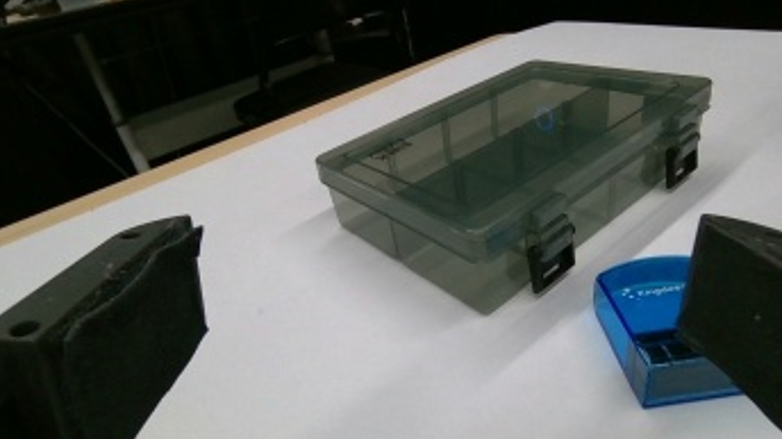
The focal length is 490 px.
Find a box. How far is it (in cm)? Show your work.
Position in the image: (517, 162)
Edge pixels: (375, 245), (710, 98)
Apparent span = sqrt((710 - 375)^2 + (245 - 98)^2) = 366 px
Real span ≈ 21.1 cm
Depth = focal length * real span / apparent span = 490 * 21.1 / 366 = 28.2 cm
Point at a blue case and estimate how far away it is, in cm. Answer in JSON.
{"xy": [651, 335], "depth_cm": 17.3}
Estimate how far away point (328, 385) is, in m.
0.203
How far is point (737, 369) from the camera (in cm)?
7.9
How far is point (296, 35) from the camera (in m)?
1.089
